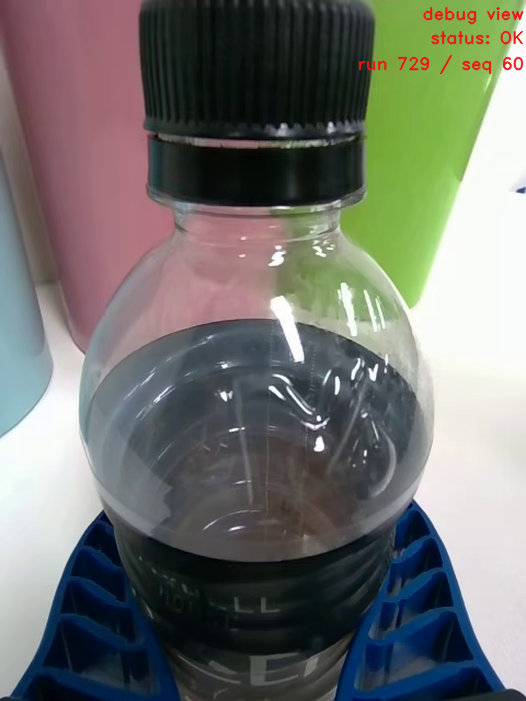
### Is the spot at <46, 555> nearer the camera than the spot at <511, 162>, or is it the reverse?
spot at <46, 555>

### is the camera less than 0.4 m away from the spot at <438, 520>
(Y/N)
Y

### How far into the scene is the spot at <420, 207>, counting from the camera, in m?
0.306

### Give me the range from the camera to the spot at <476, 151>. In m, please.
0.613

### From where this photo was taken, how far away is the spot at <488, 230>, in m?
0.552

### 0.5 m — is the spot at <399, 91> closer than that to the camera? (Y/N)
Y

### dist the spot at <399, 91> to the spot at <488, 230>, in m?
0.362

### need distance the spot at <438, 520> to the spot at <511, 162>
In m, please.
0.681

